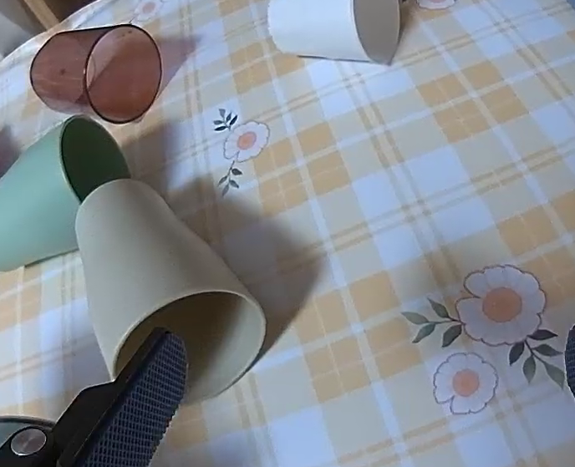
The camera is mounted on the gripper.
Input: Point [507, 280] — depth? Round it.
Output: 9 inches
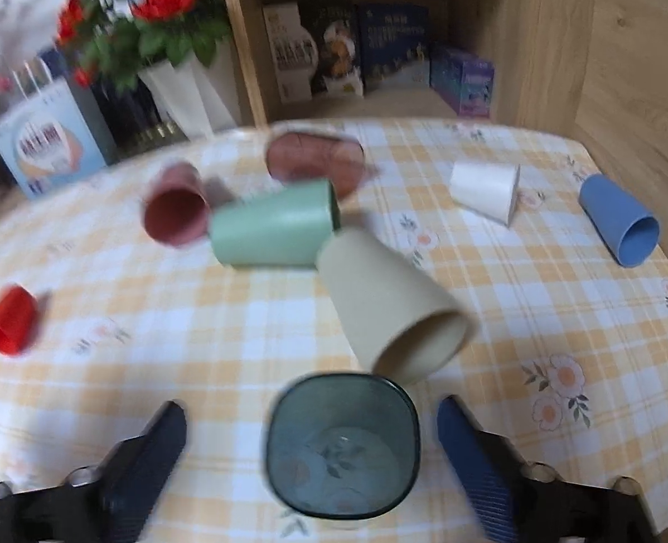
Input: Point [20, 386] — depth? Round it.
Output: 9 inches
